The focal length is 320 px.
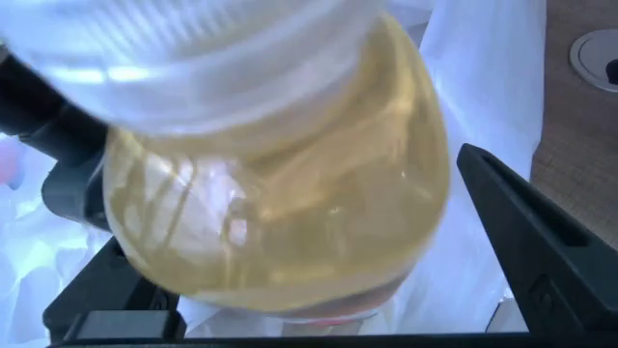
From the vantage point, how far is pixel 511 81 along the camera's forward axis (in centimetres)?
13.8

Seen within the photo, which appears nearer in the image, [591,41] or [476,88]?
[476,88]

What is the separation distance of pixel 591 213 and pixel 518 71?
0.285 feet

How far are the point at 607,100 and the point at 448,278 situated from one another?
0.574ft

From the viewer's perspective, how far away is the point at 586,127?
0.19 metres

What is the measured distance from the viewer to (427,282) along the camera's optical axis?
0.418 feet

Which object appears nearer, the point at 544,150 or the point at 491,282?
the point at 491,282

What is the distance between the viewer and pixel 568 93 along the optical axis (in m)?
0.20

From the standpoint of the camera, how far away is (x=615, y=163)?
0.17 meters

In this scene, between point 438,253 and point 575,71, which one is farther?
point 575,71

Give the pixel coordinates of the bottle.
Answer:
(279, 193)

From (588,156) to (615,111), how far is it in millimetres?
41

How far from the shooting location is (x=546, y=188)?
0.568ft

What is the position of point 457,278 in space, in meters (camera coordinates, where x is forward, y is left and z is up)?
(0.120, -0.057, -0.040)

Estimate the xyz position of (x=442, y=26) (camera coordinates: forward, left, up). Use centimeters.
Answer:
(15.2, -6.5, 7.1)

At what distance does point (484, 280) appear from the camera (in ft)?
0.38

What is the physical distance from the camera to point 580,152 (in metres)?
0.18
